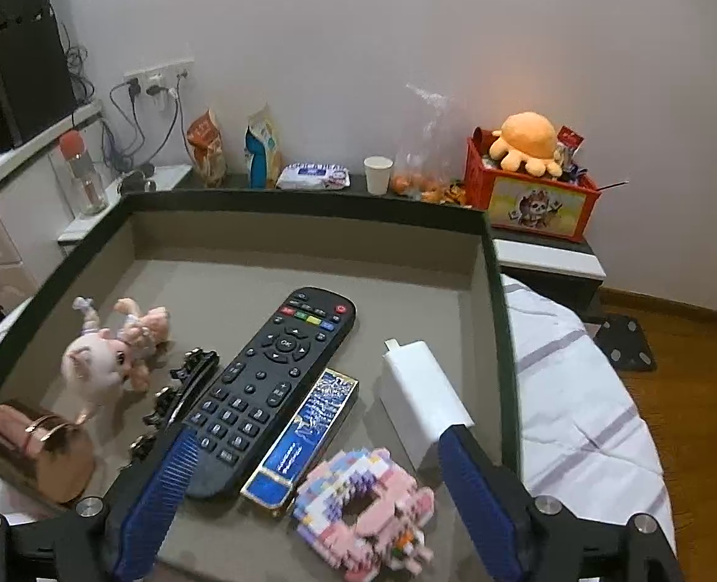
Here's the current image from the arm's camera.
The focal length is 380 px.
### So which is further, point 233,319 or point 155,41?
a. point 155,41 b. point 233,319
a

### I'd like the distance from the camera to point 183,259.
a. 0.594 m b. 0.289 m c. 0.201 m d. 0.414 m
b

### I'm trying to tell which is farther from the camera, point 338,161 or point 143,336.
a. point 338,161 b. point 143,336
a

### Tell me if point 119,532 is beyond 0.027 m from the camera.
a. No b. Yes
b

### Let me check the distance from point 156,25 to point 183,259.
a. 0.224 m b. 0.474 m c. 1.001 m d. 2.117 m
c

